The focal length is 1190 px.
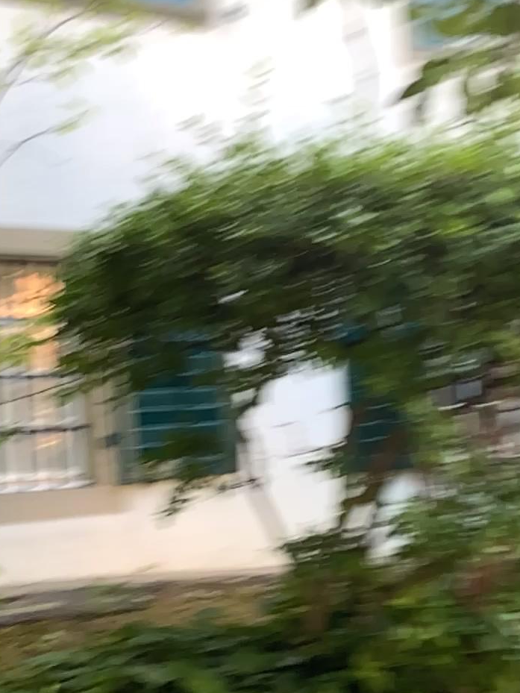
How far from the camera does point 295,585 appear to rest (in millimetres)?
3126

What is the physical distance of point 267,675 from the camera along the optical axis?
3212 mm

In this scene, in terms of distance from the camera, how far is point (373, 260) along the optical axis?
256 centimetres

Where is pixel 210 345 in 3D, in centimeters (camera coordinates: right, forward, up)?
(-12, 289, 0)

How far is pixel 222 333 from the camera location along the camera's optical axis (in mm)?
2847

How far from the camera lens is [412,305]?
2577 mm

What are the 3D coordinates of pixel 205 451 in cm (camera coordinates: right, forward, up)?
(-16, 346, -31)

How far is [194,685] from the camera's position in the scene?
311 cm

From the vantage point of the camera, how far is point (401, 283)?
255 cm

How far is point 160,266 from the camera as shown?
2.81 metres

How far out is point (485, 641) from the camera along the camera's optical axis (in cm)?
278

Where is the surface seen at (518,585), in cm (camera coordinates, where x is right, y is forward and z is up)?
(62, 288, -58)
